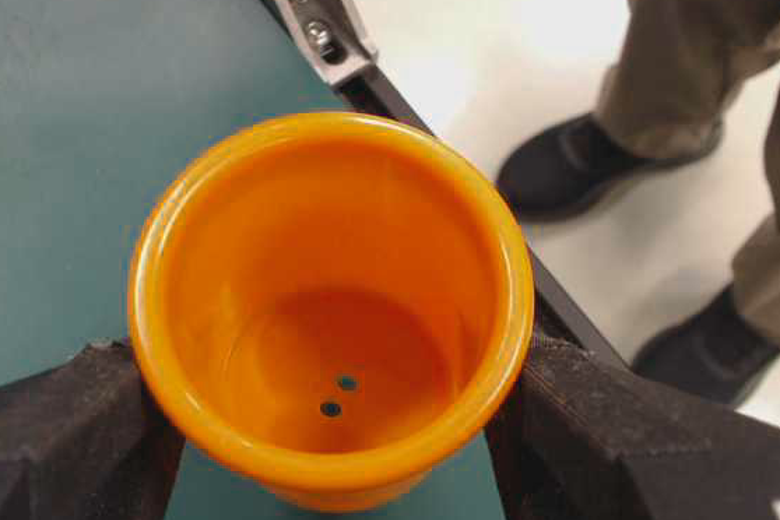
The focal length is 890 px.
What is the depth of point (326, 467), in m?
0.109
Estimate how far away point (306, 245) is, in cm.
15.4
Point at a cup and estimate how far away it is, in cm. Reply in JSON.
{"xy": [331, 305], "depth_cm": 16.3}
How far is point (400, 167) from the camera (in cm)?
13.4
